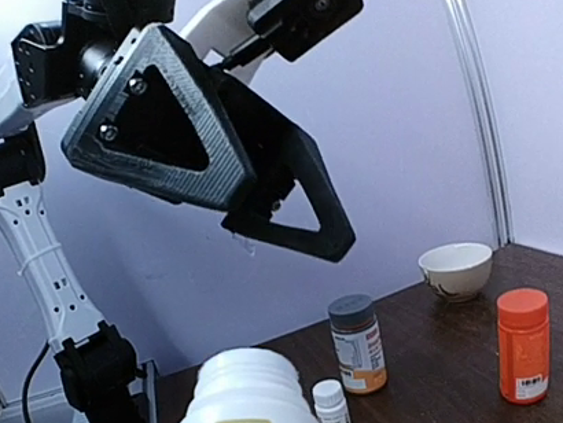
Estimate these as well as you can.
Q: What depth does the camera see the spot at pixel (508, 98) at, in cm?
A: 78.9 cm
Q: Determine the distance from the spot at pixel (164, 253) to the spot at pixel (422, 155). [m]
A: 0.491 m
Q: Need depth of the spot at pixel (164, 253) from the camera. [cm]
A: 72.0 cm
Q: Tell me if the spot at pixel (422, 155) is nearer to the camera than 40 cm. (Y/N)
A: N
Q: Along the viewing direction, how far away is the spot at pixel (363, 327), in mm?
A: 485 mm
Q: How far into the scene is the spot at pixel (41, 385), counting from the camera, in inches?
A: 26.3 in
